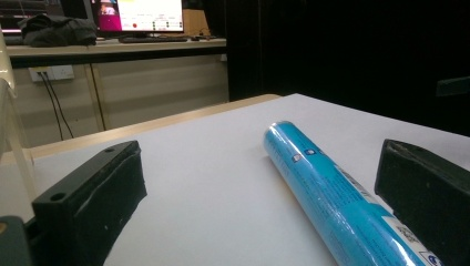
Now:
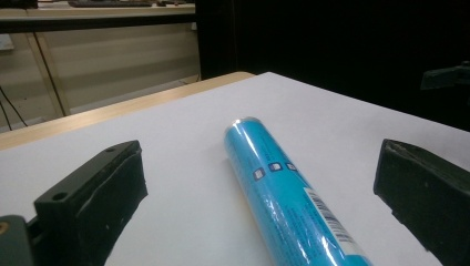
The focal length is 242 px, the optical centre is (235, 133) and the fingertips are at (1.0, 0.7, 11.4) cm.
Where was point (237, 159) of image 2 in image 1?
[277, 150]
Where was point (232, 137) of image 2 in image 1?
[270, 136]
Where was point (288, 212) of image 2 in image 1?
[323, 179]
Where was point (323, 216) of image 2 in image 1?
[349, 181]
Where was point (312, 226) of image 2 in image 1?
[342, 187]
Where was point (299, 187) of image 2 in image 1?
[330, 165]
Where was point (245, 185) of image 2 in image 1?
[284, 169]
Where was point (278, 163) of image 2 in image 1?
[312, 149]
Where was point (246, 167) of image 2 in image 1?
[285, 155]
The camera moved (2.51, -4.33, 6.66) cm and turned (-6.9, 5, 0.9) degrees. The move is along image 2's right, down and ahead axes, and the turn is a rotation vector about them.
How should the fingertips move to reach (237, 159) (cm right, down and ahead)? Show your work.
In image 1: (277, 150)
Lens distortion: small
With the camera's turn undone = (277, 150) rotated by (6.9, -5, -0.9) degrees = (255, 120)
Parallax in y = 120 - 159 = -39 px
Pixels from centre = 120 - 133 = -13 px
Depth = (focal length * move down - pixels from centre * move ahead) / parallax = (242 * (-4.33) - (-13) * 6.66) / (-39) = (-1047.86 - (-86.58)) / (-39) = -961.28 / (-39) = 24.6 cm
Right of the camera = (x - centre x) * depth / focal length = (237 - 235) * 24.6 / 242 = 0.2 cm
Down from the camera = (y - centre y) * depth / focal length = (159 - 133) * 24.6 / 242 = 2.6 cm
Offset = (right, down, depth) - fingertips = (0.2, 2.6, 24.6) - (1.0, 0.7, 11.4) = (-0.8, 1.9, 13.2) cm
Between the fingers? no
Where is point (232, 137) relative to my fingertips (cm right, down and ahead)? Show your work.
In image 1: (270, 136)
Lens distortion: small
With the camera's turn undone = (270, 136) rotated by (6.9, -5, -0.9) degrees = (249, 106)
Parallax in y = 106 - 137 = -31 px
Pixels from centre = 106 - 133 = -27 px
Depth = (focal length * move down - pixels from centre * move ahead) / parallax = (242 * (-4.33) - (-27) * 6.66) / (-31) = (-1047.86 - (-179.82)) / (-31) = -868.04 / (-31) = 28.0 cm
Right of the camera = (x - centre x) * depth / focal length = (232 - 235) * 28.0 / 242 = -0.3 cm
Down from the camera = (y - centre y) * depth / focal length = (137 - 133) * 28.0 / 242 = 0.5 cm
Offset = (right, down, depth) - fingertips = (-0.3, 0.5, 28.0) - (1.0, 0.7, 11.4) = (-1.3, -0.2, 16.6) cm
Between the fingers? no
